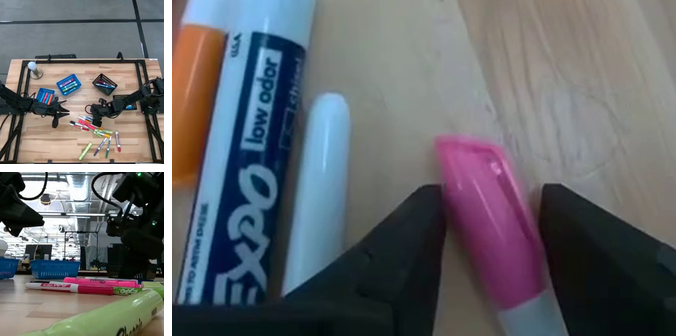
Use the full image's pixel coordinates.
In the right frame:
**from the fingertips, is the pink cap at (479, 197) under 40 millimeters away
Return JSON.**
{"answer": true}

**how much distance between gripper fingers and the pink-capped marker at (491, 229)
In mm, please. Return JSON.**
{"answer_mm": 16}

